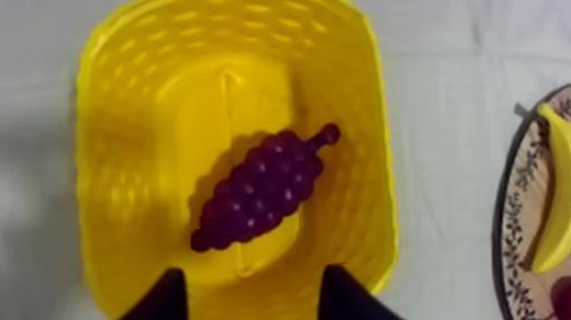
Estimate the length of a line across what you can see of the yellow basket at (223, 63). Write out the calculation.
Actual size ≈ 19.1 cm
Edge pixels: (78, 179), (390, 151)
Size in the image = √((390 − 78)² + (179 − 151)²) = 313 px
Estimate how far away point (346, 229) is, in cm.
30.7
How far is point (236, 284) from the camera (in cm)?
35.4
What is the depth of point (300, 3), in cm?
27.0
